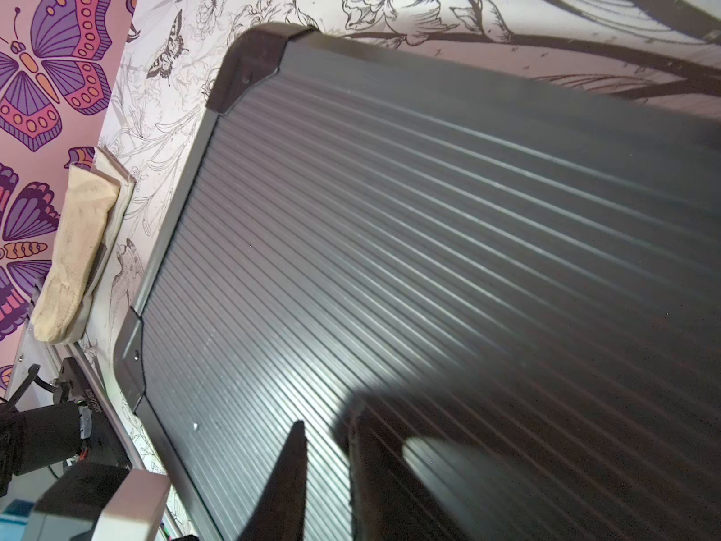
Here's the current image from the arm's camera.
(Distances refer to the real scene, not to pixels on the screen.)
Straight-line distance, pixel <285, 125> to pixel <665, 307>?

About 12.7 cm.

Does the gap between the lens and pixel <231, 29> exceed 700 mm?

No.

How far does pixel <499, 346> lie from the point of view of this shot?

About 8.4 cm.

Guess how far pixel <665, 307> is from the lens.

About 7.1 cm.

